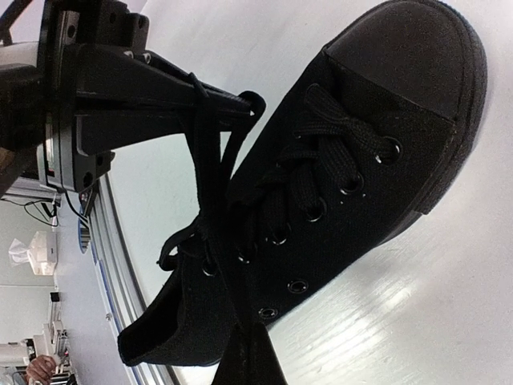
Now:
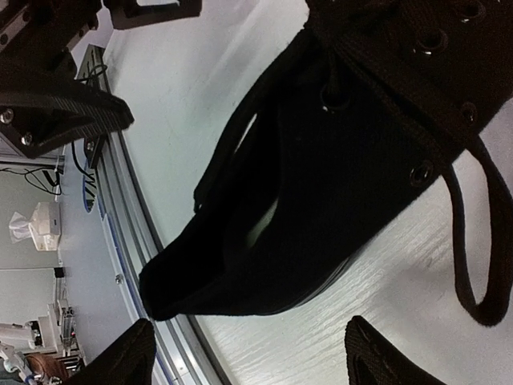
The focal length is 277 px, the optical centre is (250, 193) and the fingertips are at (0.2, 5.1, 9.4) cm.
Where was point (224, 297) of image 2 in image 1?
[166, 357]
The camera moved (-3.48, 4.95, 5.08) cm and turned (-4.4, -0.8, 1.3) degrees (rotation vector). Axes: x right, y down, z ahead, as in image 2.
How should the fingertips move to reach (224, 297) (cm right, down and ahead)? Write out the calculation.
In image 1: (166, 357)
Lens distortion: too large to triangulate
Depth ≈ 8.7 cm
Right of the camera ≈ -0.9 cm
Down from the camera ≈ 3.5 cm
From the fingertips = (right, down, depth) − fingertips = (-0.9, 3.5, 8.7) − (0.2, 5.1, 9.4) = (-1.1, -1.6, -0.7) cm
Between the fingers? no
